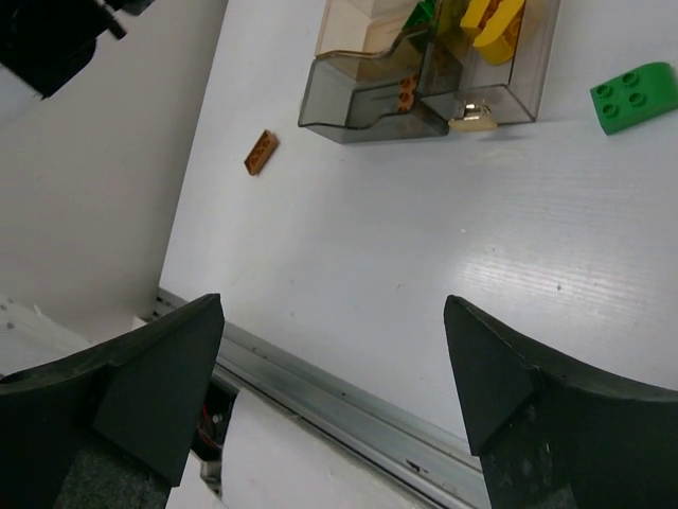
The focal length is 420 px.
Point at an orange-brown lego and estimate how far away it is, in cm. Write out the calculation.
Pixel: (267, 142)
Endpoints: (248, 172), (273, 134)
Apparent span = sqrt((273 - 248)^2 + (172 - 134)^2) = 45 px
Physical span ≈ 6.8 cm
Distance from the camera = focal length * physical span / apparent span = 420 * 6.8 / 45 = 63.5 cm
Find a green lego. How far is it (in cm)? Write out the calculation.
Pixel: (641, 94)
Endpoints: (626, 72), (645, 120)
Apparent span = sqrt((645 - 626)^2 + (120 - 72)^2) = 52 px
Physical span ≈ 3.6 cm
Distance from the camera = focal length * physical span / apparent span = 420 * 3.6 / 52 = 29.1 cm
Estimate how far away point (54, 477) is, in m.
0.068
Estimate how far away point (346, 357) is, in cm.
43.7
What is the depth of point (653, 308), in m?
0.265
